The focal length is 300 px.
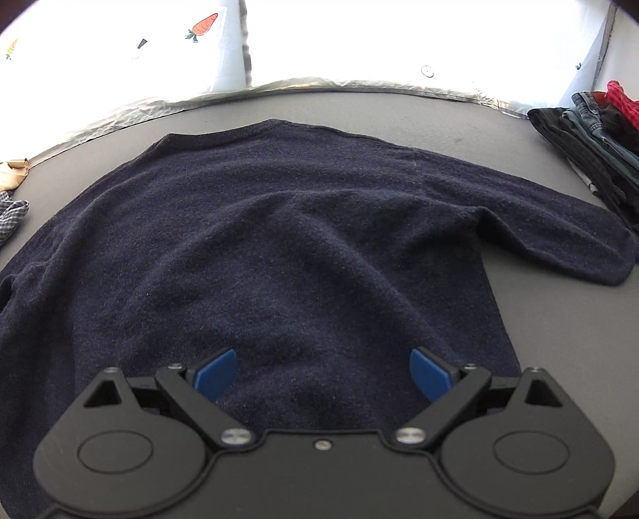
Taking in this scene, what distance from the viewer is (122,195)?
0.957ft

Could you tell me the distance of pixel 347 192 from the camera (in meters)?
0.274

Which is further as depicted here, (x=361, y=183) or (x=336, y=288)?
(x=361, y=183)

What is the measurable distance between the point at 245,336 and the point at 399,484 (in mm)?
173

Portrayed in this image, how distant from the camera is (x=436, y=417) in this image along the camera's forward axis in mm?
63

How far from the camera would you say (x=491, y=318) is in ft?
0.692

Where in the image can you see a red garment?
(622,100)

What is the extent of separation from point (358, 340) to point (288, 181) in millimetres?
191

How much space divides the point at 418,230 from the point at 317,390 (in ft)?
0.507

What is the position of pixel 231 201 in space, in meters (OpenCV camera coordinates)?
(-0.097, -0.077, 0.288)

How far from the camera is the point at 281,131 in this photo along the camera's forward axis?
36.2 centimetres

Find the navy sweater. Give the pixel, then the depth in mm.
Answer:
(256, 256), 246 mm

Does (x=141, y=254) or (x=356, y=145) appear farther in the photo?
(x=356, y=145)

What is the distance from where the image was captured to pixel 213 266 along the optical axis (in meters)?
0.238

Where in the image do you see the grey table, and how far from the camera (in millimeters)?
(559, 319), 225 millimeters

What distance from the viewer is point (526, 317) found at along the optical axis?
22.7 centimetres

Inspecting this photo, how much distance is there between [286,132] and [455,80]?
0.432 meters

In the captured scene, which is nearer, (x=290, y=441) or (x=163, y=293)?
(x=290, y=441)

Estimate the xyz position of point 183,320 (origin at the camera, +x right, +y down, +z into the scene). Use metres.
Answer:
(-0.110, 0.034, 0.209)

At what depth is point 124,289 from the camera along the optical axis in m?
0.222
